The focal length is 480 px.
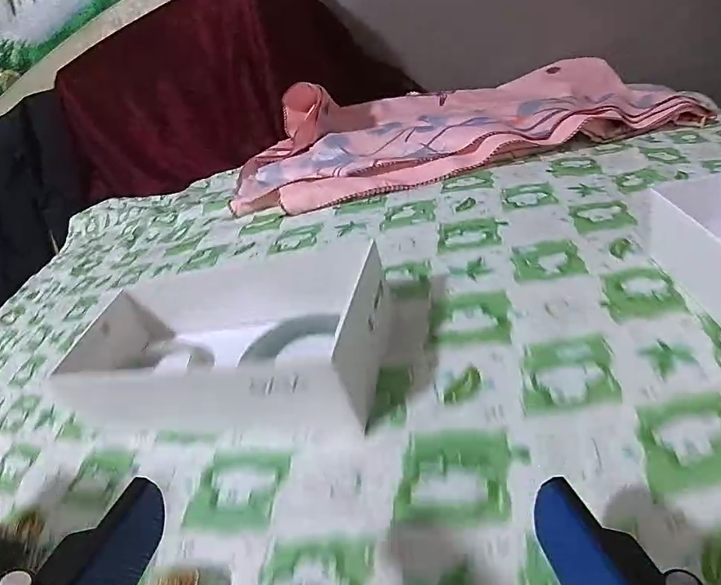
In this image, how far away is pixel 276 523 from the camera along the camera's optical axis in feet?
0.555

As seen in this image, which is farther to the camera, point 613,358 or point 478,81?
point 478,81

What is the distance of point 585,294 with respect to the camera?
0.234 m

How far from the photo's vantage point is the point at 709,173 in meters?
0.311

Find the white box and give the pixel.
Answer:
(229, 351)

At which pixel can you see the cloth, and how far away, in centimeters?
(571, 382), 18.7 centimeters

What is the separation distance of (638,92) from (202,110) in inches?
23.03

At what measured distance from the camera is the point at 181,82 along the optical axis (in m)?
0.618

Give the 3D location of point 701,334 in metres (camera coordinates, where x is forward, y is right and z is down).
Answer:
(0.185, 0.162, 0.014)

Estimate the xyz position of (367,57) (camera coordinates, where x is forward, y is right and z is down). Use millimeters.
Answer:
(732, 13, -395)

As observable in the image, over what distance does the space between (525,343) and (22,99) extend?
110.0 centimetres

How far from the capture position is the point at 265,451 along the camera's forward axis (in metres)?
0.205

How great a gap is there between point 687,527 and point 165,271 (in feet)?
1.453

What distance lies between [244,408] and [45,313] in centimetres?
40.2

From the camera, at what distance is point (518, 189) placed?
363 millimetres

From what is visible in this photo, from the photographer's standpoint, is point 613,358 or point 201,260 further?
point 201,260

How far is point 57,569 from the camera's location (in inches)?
2.42

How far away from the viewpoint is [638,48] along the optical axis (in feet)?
2.033

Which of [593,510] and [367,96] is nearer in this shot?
[593,510]
